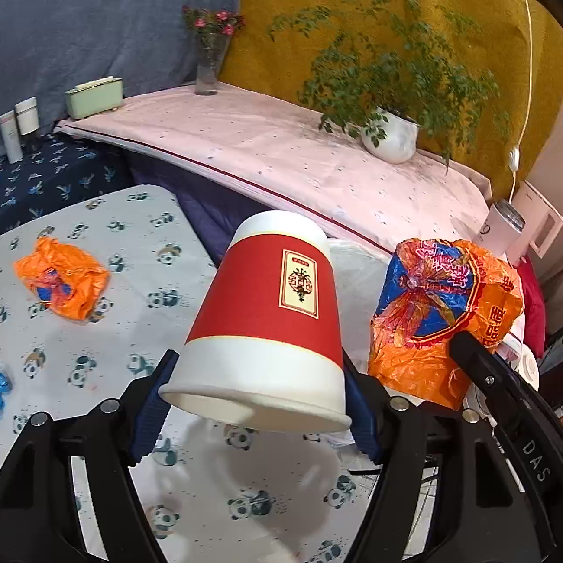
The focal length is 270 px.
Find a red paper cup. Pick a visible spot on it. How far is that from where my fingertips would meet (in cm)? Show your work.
Where the fingertips would meet: at (252, 350), depth ≈ 13.1 cm
Red paper cup: at (271, 323), depth ≈ 7.7 cm
Ahead = object depth − fingertip depth = 7.7 − 13.1 = -5.4 cm
Right of the fingertips ≈ 0.6 cm
Down from the fingertips ≈ -2.3 cm
Total distance = √(ahead² + right² + down²) = √((-5.4)² + 0.6² + (-2.3)²) = 5.9 cm
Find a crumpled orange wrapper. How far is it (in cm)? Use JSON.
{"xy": [62, 284], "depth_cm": 26.2}
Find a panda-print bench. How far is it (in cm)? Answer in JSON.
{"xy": [48, 329], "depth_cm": 23.4}
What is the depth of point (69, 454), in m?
0.06
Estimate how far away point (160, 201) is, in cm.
41.0
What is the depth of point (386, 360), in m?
0.13
